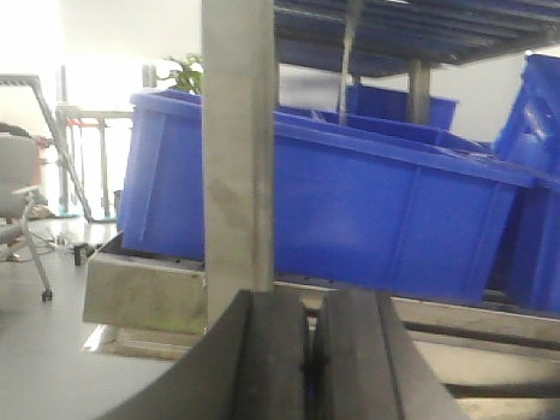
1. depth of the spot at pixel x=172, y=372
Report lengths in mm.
The depth is 89 mm.
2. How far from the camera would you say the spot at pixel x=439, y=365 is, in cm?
59.0 cm or so.
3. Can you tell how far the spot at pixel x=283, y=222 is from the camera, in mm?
Roughly 659 mm from the viewpoint.
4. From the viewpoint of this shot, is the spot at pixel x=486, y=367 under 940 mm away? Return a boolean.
true
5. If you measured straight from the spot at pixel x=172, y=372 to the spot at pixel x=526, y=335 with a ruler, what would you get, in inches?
About 24.0 in, straight-line.
